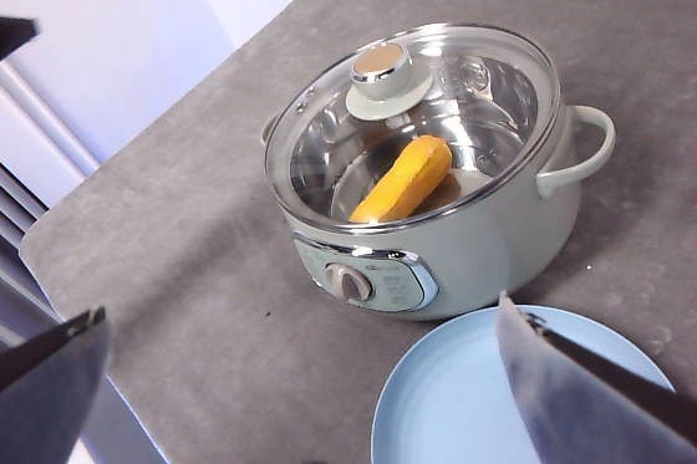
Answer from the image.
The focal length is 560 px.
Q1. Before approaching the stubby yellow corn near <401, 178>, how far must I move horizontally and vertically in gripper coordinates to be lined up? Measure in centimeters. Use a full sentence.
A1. To center the stubby yellow corn near <401, 178> on the tool axis, the gripper moves 8.1 cm to the right and 7.4 cm down.

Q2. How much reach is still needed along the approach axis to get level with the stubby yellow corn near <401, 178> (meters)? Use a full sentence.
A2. The remaining forward travel before the fingers are even with the stubby yellow corn near <401, 178> is 0.345 m.

